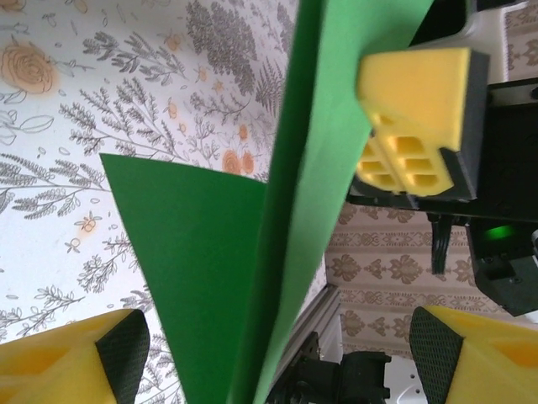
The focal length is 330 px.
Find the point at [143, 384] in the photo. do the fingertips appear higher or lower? Higher.
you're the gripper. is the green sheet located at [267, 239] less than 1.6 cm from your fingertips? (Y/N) N.
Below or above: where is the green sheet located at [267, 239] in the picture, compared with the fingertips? Above.
